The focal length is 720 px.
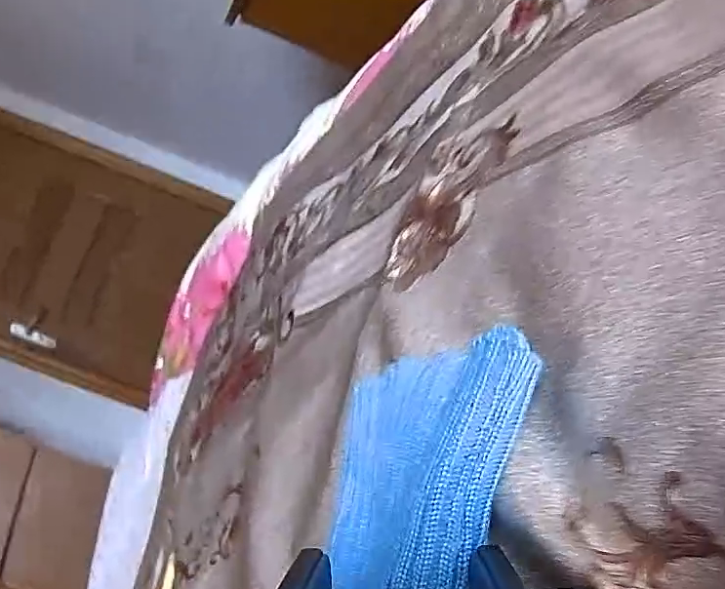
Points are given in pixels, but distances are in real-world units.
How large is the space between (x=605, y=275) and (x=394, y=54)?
1.259 ft

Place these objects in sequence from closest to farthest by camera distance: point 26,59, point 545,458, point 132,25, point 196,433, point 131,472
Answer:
1. point 545,458
2. point 196,433
3. point 131,472
4. point 132,25
5. point 26,59

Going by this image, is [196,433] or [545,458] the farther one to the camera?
[196,433]

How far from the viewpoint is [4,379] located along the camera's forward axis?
2.351 metres

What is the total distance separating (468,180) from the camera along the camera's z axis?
26.5 cm

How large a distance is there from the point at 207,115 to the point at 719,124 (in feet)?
8.349

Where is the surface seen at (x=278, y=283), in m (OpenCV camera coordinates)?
(-0.062, -0.009, 0.536)

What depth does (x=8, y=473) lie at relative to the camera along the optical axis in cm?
189.5

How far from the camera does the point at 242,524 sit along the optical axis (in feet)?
1.052

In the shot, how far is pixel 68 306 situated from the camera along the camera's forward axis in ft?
8.444

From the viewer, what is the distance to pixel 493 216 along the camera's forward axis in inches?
9.15

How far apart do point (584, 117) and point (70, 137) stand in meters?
2.868

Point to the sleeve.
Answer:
(418, 527)

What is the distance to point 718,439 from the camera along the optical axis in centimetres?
11.6

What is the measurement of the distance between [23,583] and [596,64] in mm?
2112

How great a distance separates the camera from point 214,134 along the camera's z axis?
2663mm

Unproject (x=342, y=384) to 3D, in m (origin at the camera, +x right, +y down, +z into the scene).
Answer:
(-0.009, 0.037, 0.302)

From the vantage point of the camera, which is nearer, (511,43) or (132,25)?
(511,43)
